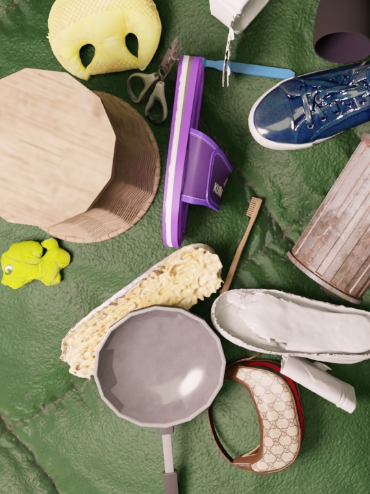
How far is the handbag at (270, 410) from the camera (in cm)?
90.5
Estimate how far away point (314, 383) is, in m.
0.87
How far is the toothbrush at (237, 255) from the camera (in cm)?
92.0
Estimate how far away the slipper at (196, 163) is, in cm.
88.0
